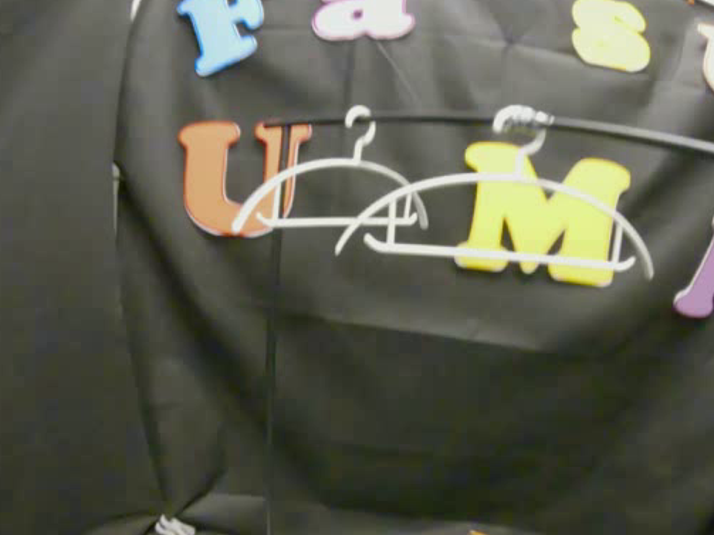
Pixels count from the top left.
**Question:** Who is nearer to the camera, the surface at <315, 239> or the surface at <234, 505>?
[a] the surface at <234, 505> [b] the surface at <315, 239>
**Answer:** [b] the surface at <315, 239>

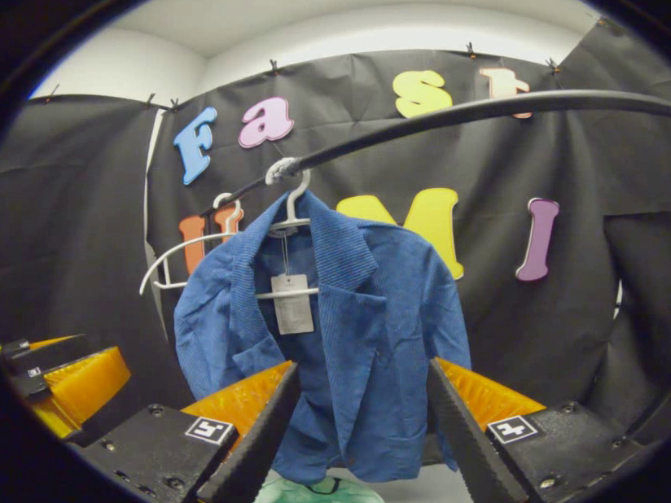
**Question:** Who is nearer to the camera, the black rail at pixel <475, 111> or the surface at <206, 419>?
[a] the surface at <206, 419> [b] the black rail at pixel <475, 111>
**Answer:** [a] the surface at <206, 419>

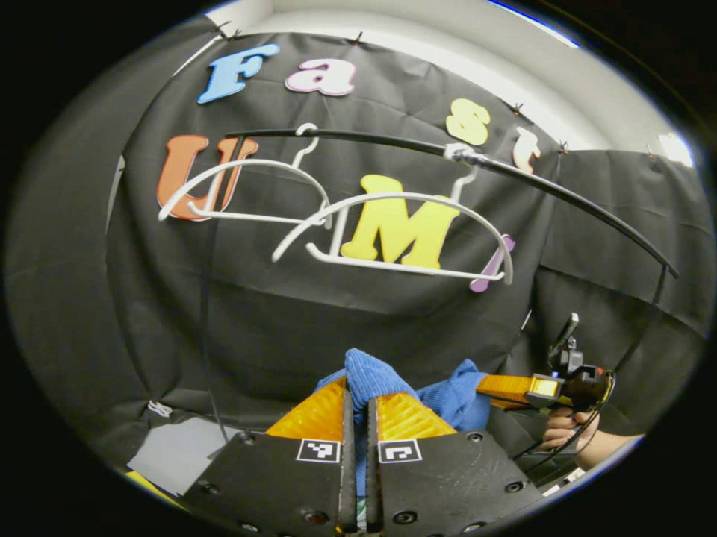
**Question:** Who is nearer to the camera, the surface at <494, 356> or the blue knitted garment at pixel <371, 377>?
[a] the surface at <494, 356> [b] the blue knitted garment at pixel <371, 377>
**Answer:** [b] the blue knitted garment at pixel <371, 377>

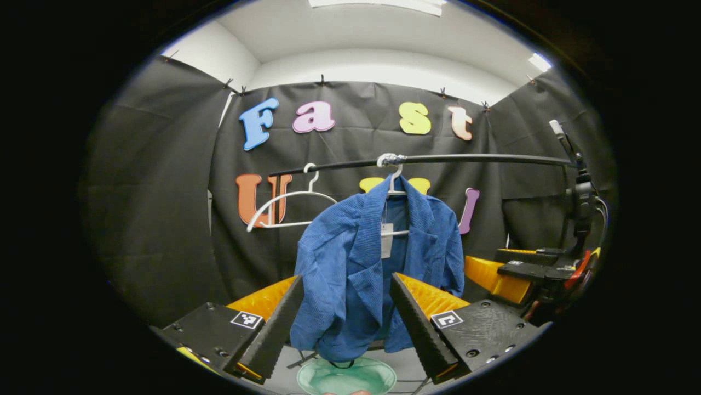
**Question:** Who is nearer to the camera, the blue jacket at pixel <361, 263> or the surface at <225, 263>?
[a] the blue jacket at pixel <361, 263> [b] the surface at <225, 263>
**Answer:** [a] the blue jacket at pixel <361, 263>

